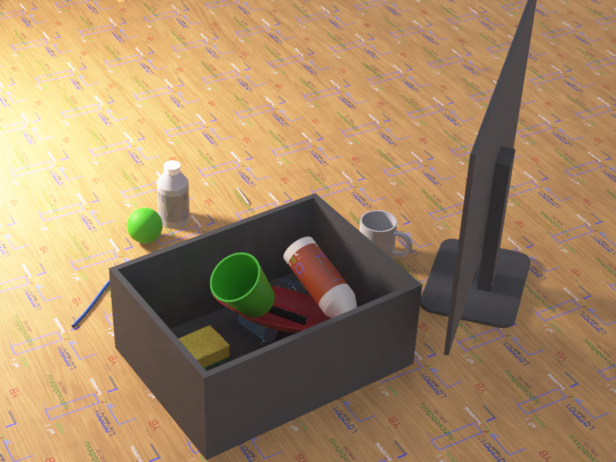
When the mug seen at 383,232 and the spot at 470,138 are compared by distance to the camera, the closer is the mug seen at 383,232.
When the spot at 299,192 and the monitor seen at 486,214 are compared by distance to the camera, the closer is the monitor seen at 486,214.
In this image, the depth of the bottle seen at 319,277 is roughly 6.5 feet.
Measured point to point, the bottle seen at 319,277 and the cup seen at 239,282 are 0.4 feet apart.
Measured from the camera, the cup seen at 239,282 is 6.4 feet away.
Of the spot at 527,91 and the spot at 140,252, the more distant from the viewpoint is the spot at 527,91.
